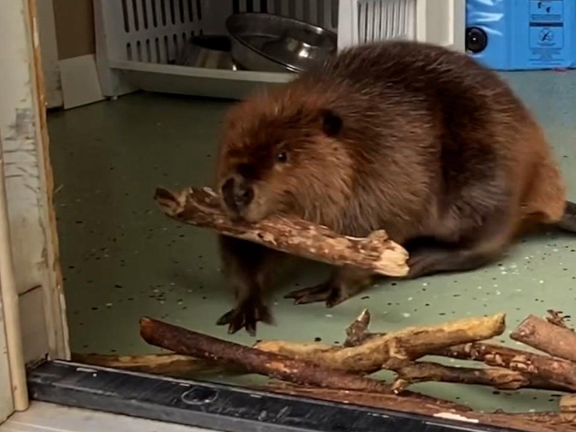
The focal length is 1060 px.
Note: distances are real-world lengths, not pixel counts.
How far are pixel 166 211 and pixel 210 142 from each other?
3.05 ft

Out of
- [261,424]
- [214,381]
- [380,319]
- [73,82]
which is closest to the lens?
[261,424]

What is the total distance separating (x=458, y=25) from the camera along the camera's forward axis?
3283 mm

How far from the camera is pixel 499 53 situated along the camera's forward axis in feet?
11.2

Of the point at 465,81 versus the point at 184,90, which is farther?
the point at 184,90

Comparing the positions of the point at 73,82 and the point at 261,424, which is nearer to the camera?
the point at 261,424

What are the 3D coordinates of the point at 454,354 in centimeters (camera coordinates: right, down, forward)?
(19, 16, 121)

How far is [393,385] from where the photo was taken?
1.13 m

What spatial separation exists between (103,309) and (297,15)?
6.41 feet

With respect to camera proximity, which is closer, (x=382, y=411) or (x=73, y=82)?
(x=382, y=411)

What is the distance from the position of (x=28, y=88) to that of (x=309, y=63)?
6.27ft

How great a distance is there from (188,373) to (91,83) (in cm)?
189

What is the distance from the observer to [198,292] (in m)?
1.57

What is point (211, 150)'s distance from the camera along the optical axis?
2.40 m

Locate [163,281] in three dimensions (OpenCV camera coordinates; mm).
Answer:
(-189, 100, 1609)

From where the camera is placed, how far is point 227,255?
1.52 meters

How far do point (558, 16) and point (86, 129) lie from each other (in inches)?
62.7

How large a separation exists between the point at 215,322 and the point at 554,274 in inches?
20.6

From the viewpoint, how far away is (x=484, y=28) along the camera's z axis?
3.40 meters

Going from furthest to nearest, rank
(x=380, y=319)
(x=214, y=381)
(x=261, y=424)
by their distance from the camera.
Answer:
(x=380, y=319)
(x=214, y=381)
(x=261, y=424)

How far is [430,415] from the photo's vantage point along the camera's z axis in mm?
983

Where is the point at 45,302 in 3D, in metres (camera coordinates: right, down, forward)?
(-0.26, 0.09, 1.13)

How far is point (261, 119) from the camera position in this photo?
146 centimetres
